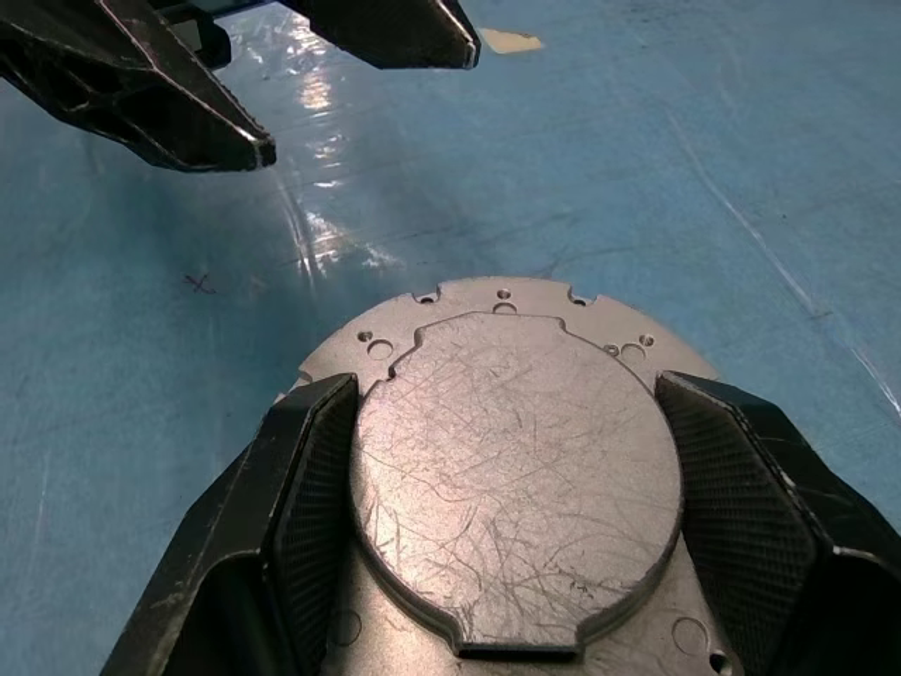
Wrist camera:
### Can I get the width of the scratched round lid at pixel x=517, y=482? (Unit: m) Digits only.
0.051

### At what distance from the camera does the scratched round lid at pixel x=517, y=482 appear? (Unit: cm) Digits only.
8.2

